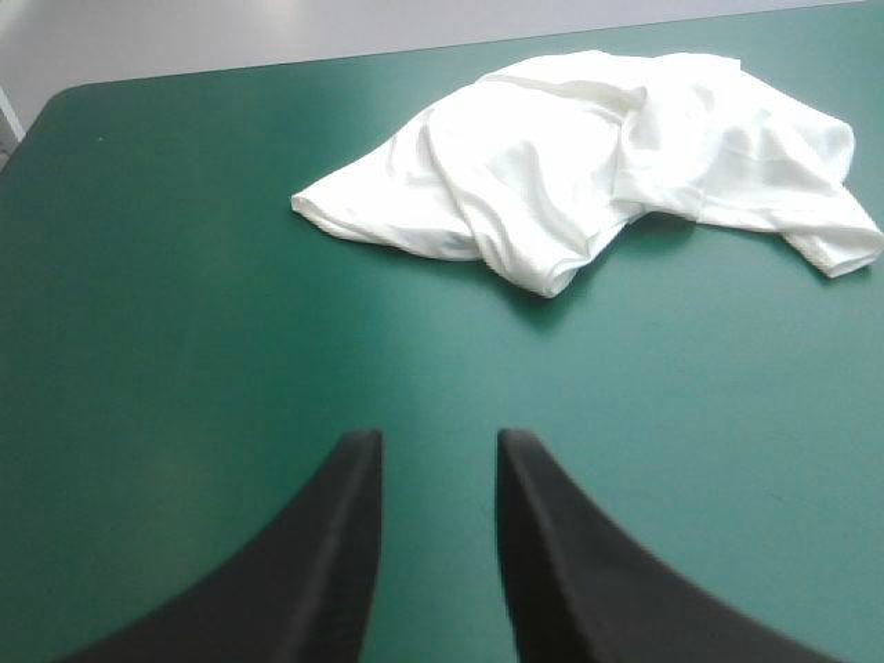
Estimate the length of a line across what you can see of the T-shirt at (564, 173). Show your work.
Real size ≈ 39.6 cm
Opposite edges: (299, 192), (853, 154)
Size in pixels = √((853 - 299)² + (192 - 154)²) = 555 px
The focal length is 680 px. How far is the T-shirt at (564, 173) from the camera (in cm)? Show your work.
Depth = focal length × real size / size in pixels = 680 × 39.6 / 555 = 48.5 cm
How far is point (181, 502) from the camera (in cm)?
34.3
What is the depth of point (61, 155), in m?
0.597
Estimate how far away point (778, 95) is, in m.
0.508
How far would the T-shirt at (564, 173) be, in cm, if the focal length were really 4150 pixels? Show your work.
Depth = focal length × real size / size in pixels = 4150 × 39.6 / 555 = 296.1 cm
